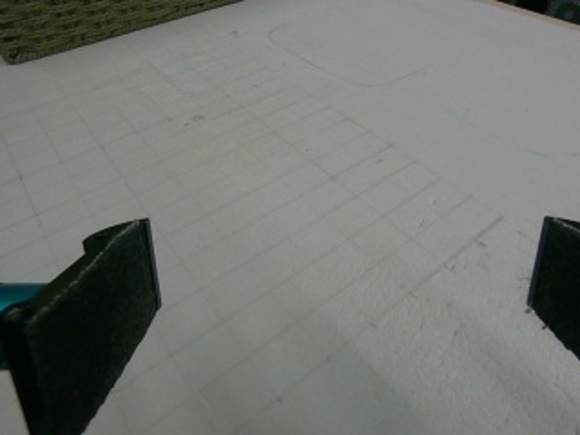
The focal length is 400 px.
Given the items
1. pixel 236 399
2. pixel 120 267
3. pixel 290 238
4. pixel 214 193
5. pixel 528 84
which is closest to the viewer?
pixel 120 267

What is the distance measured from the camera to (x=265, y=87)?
299 mm

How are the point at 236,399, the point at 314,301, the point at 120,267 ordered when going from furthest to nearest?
the point at 314,301, the point at 236,399, the point at 120,267

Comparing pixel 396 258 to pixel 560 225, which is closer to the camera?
pixel 560 225

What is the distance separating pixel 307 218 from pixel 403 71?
0.18 m

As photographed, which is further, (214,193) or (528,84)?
(528,84)

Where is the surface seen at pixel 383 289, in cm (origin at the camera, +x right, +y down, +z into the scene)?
(4.1, 3.2, 17.3)

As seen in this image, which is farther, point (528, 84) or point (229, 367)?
point (528, 84)

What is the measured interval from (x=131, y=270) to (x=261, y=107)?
0.22m

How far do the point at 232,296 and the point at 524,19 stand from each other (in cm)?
39.6

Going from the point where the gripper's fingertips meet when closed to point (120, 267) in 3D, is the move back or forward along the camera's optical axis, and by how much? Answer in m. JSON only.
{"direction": "back", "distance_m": 0.034}

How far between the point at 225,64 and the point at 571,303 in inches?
12.18

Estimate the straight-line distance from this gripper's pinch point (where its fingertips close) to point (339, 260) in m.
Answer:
0.07

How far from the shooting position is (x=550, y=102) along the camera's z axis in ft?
0.89

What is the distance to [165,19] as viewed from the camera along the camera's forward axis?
1.284 feet

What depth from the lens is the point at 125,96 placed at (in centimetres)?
29.8

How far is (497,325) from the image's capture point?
0.16 meters

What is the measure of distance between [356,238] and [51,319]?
0.497 feet

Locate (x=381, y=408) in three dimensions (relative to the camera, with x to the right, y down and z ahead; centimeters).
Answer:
(3.3, 6.8, 13.9)

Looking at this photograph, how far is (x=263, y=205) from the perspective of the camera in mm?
212

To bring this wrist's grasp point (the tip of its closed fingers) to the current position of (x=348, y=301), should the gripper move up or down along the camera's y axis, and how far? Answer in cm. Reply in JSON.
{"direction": "down", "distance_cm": 3.0}

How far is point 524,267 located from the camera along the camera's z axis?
0.582 feet

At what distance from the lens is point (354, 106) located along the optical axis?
0.28m

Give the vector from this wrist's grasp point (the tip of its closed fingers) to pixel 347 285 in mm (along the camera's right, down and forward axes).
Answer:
(14, 24, 63)

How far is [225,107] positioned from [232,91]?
0.92 inches

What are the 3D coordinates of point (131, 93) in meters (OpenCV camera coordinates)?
(-0.120, -0.094, 0.302)

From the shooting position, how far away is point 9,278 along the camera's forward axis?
0.19 meters
